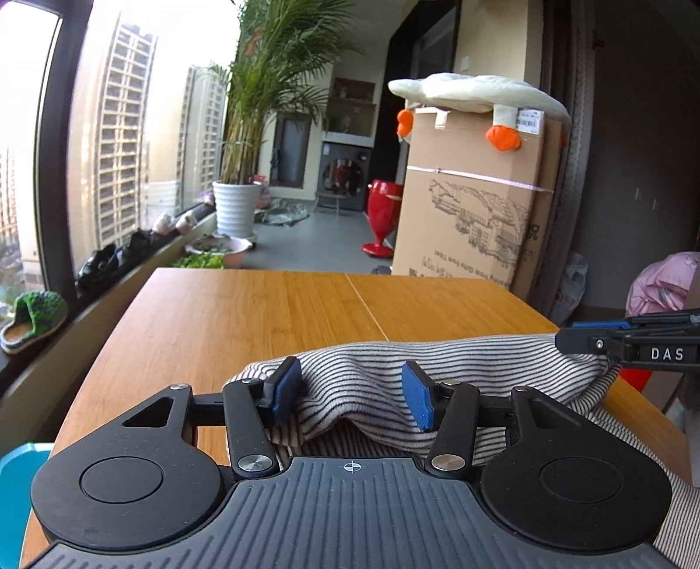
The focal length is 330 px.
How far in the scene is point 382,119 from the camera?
367.5 centimetres

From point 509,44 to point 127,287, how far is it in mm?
1800

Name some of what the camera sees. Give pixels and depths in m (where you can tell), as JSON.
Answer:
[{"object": "wooden desk", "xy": [245, 315], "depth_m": 0.316}, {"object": "plush toy", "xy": [473, 94], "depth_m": 0.668}, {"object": "striped garment", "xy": [363, 385]}, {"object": "large cardboard box", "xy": [477, 206], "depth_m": 0.822}, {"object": "potted palm", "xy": [245, 145], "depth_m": 1.817}]

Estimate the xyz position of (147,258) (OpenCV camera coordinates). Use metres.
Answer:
(-0.862, -0.129, 1.195)

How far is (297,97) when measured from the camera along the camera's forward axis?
83.88 inches

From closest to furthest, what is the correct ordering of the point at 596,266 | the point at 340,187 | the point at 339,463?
the point at 339,463
the point at 596,266
the point at 340,187

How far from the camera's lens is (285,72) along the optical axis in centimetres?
169.1

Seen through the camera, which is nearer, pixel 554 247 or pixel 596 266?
pixel 554 247

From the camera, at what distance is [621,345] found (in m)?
0.16

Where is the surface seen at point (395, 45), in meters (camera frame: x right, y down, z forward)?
(0.558, -3.045, 3.245)

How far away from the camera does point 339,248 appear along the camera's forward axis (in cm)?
238.8

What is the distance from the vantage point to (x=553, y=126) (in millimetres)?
632

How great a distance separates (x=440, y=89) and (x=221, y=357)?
863mm

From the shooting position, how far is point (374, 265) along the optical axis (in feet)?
7.04

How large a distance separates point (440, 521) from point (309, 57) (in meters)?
2.26

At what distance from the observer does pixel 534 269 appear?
0.80 metres

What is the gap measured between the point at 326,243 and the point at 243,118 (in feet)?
3.60

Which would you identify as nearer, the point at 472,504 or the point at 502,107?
the point at 472,504
